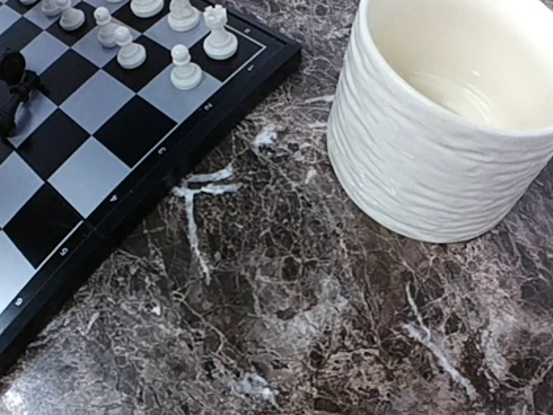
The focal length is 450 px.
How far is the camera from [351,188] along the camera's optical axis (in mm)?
201

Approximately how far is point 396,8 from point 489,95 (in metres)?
0.07

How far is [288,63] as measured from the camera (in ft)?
0.76

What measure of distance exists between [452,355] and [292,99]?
15.0cm

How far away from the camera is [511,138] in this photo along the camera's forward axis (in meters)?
0.13

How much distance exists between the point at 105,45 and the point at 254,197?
4.87 inches

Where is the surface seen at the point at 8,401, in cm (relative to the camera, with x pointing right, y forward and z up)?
(-12.7, 17.3, -9.0)

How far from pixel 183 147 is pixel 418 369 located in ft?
0.48

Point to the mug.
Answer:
[449, 103]

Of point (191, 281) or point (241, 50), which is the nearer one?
point (191, 281)

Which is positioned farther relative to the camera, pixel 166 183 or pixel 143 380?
pixel 166 183

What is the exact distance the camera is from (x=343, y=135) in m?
0.18

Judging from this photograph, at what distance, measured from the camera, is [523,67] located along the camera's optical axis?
17.0cm

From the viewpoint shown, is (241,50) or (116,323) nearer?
(116,323)

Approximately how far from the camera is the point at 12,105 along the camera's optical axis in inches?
8.21

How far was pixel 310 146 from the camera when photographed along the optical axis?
0.22m

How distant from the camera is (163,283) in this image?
0.645ft

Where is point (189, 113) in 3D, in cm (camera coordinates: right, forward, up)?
(-4.2, 21.4, 4.6)
